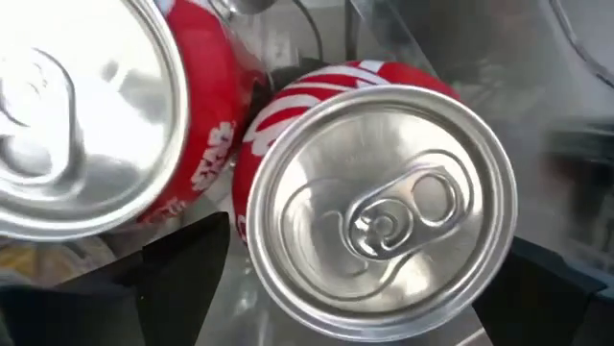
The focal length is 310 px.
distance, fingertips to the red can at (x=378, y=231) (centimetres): 5
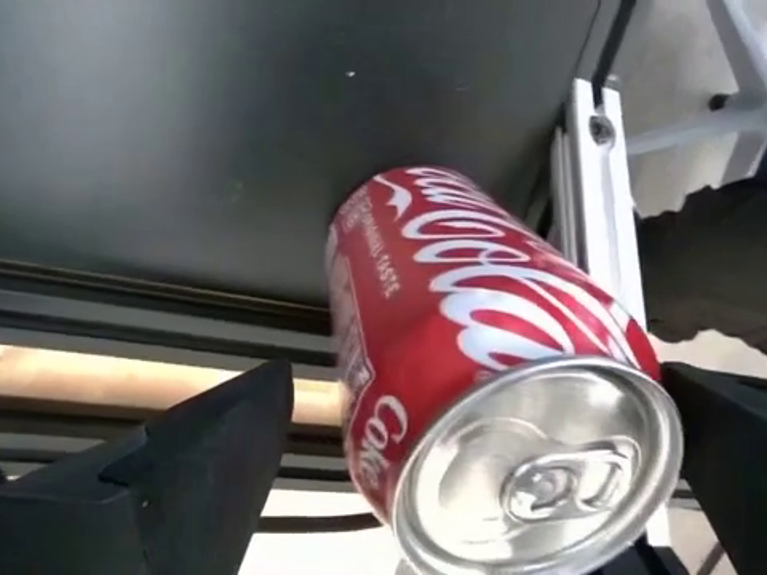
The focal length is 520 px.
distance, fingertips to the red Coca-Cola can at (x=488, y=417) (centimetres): 3
